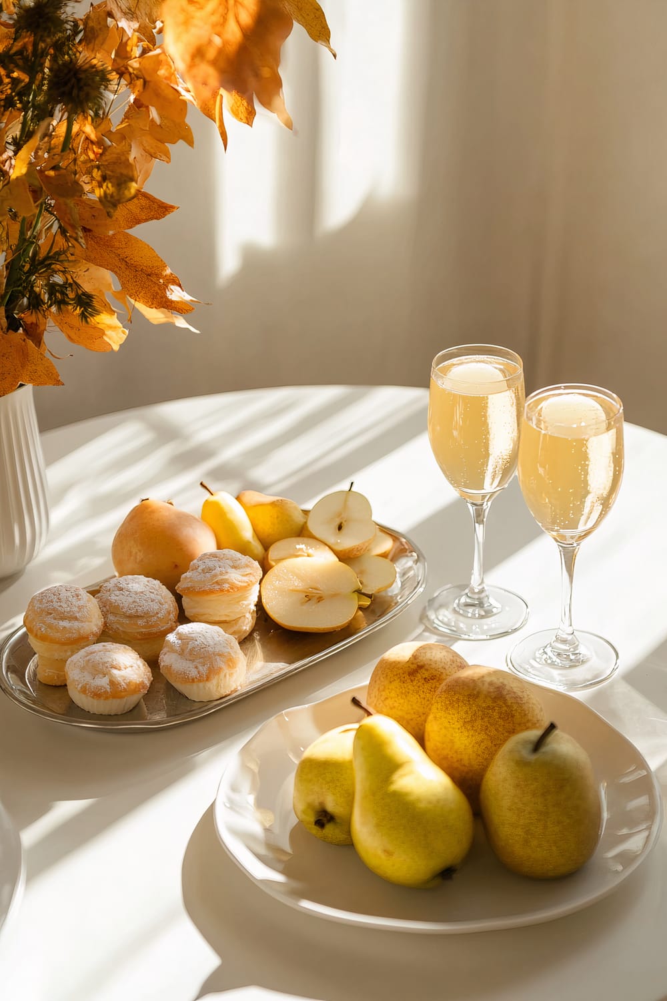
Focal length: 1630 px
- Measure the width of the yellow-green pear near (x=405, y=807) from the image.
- Approx. 2.3 inches.
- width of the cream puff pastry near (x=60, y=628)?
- Approx. 1.9 inches.
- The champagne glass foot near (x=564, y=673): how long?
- Approx. 2.7 inches.
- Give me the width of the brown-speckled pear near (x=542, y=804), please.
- Approx. 2.4 inches.
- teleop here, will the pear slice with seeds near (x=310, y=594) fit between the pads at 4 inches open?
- Yep.
